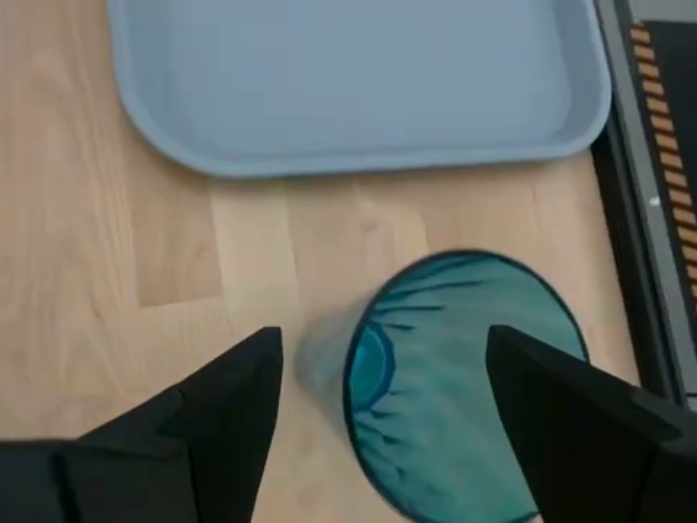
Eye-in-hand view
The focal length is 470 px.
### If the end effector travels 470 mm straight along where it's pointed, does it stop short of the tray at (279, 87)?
No.

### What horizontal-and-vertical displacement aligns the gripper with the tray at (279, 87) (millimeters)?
Left: 47 mm / up: 56 mm.

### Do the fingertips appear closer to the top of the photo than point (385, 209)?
No.

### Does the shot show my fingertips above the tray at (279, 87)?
No.

